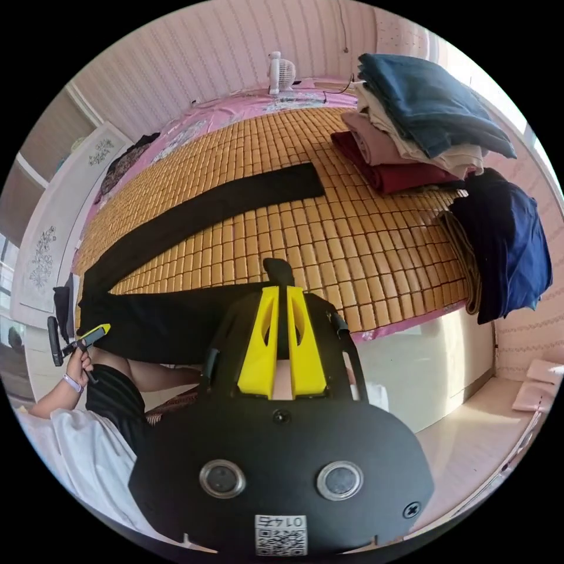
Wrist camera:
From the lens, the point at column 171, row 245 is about 337 millimetres away.
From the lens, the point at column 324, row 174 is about 317 millimetres away.
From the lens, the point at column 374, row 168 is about 248 millimetres away.
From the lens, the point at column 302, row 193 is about 308 millimetres away.
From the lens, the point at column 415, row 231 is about 252 millimetres away.
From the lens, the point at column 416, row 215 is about 258 millimetres away.
